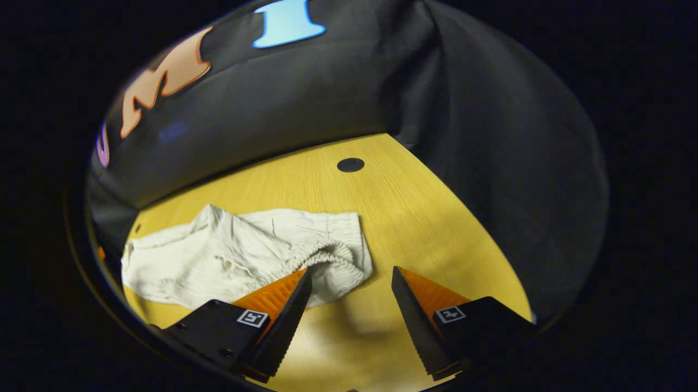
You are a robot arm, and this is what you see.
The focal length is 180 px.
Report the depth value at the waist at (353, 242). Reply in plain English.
About 215 mm.
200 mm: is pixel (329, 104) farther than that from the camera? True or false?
True.
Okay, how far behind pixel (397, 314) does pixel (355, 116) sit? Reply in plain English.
That's about 223 mm.
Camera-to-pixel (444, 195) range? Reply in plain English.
It's roughly 271 mm from the lens.
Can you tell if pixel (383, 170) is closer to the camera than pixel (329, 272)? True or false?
False.
